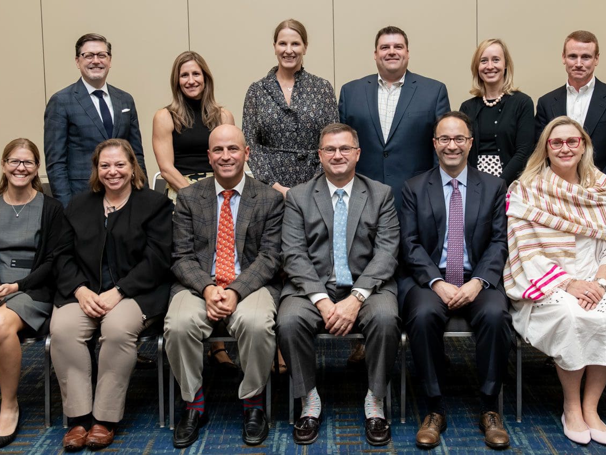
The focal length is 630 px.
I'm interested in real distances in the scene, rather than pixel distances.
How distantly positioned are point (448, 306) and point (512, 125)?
3.63 feet

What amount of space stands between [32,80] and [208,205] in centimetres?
390

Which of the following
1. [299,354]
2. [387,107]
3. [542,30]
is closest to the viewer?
[299,354]

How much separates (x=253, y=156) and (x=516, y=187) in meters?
1.31

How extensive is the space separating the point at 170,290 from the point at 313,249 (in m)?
0.67

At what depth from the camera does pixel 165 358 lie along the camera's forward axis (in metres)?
3.61

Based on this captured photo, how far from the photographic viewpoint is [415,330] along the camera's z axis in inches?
102

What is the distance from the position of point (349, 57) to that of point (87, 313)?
3803 mm

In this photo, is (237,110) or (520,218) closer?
(520,218)

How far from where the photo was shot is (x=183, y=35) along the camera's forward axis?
577cm

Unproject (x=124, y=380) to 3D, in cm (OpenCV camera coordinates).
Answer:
(-73, 63, 264)

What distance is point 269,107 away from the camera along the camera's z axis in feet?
10.6

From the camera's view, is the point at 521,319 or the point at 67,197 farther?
the point at 67,197

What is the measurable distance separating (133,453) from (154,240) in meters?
0.89

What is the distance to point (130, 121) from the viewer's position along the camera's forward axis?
346 cm

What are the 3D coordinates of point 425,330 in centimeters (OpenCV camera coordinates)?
(50, 42, 256)

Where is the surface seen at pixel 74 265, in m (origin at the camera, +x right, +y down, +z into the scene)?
(-1.00, 0.17, 2.84)

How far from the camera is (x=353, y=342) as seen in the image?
376 centimetres

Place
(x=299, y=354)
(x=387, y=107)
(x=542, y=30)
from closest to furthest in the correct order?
(x=299, y=354), (x=387, y=107), (x=542, y=30)

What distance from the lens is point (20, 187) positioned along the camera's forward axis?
2938 mm

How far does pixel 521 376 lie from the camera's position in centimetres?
309

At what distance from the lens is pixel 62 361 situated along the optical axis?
2.64 meters

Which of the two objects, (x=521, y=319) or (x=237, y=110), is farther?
(x=237, y=110)
